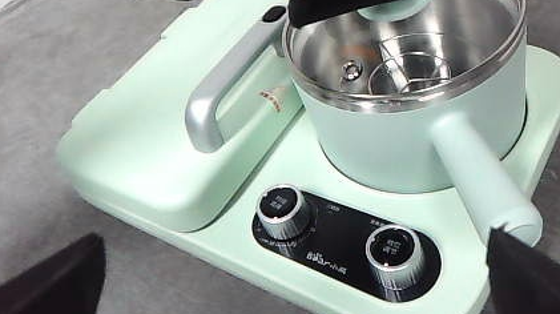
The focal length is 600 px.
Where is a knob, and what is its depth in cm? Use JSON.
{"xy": [393, 248], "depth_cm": 35.8}
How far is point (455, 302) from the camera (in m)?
0.343
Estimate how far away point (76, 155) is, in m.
0.483
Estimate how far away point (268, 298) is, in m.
0.441
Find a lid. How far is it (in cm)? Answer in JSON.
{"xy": [374, 59], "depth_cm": 40.9}
